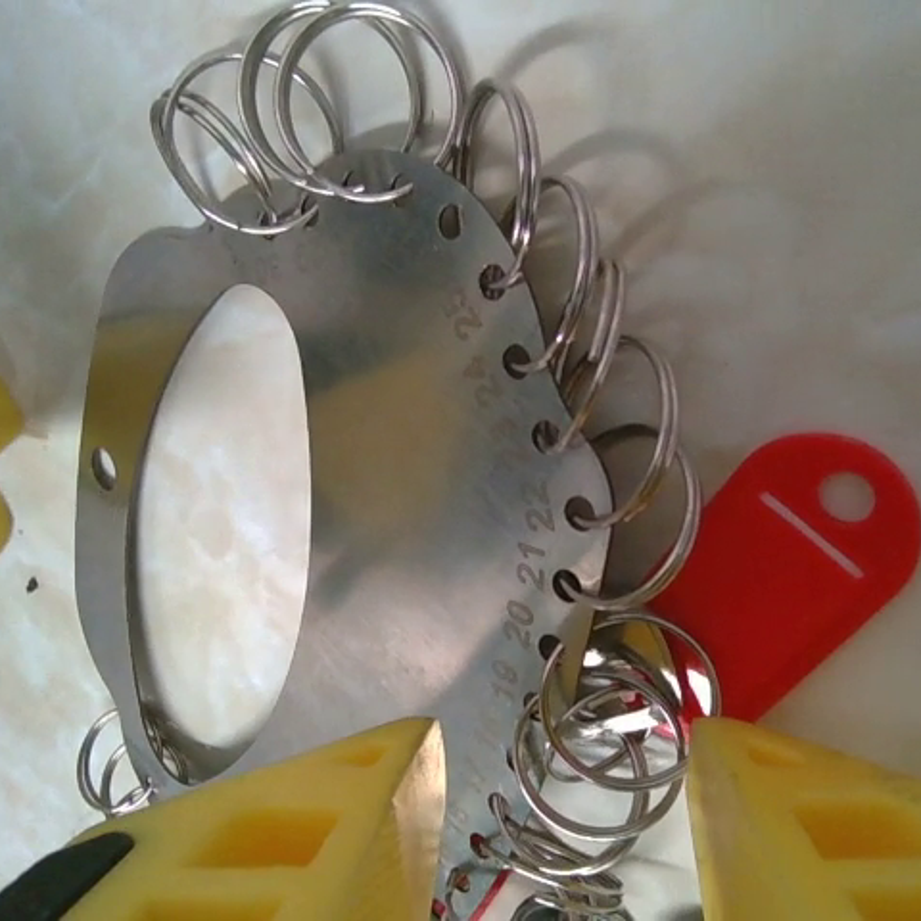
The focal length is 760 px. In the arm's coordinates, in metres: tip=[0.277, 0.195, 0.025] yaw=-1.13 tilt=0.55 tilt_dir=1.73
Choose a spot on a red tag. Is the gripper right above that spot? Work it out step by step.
Red tag: pixel (793, 557)
Going straight down, the gripper lands at: (604, 711)
Gap right in the picture ≈ 0.022 m
Gap up in the picture ≈ 0.026 m
Picture right, in the arm's axes = (cos(yaw), sin(yaw)) = (cos(-1.13), sin(-1.13)) = (0.427, -0.904)
Picture up, in the arm's axes = (-sin(yaw), cos(yaw)) = (0.904, 0.427)
Move = gap right · picture right + gap up · picture up = 0.022 · (0.427, -0.904) + 0.026 · (0.904, 0.427) = (0.033, -0.009) m
New position = tip + move = (0.277, 0.195) + (0.033, -0.009) = (0.310, 0.186) m
Distance to move = √(0.033² + (-0.009)²) = 0.034 m
Lined up (within 0.02 m)? 0.034 ≥ 0.02, so no
